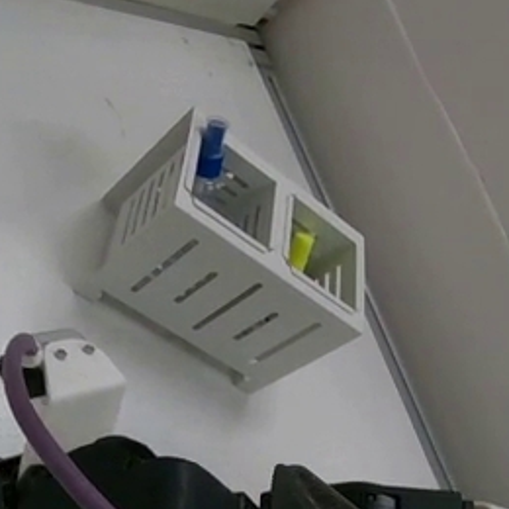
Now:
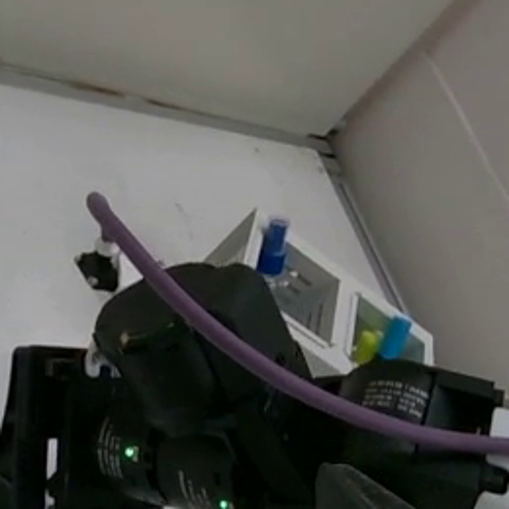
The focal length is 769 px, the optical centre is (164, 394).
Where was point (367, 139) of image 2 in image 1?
[297, 32]
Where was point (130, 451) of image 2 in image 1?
moved
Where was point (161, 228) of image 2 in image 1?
[92, 125]
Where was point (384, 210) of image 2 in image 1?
[313, 106]
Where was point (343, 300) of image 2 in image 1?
[280, 203]
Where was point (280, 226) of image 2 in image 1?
[219, 127]
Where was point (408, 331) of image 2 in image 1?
[339, 231]
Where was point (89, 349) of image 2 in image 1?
moved
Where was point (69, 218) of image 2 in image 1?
out of view
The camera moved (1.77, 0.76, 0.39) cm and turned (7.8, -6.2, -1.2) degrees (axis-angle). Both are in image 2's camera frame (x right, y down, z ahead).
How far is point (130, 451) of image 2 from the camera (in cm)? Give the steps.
Match in image 1: it moved, so can't triangulate
Depth ≈ 37.2 cm
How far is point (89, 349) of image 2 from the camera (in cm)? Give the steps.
Match in image 1: it moved, so can't triangulate
Depth ≈ 39.6 cm
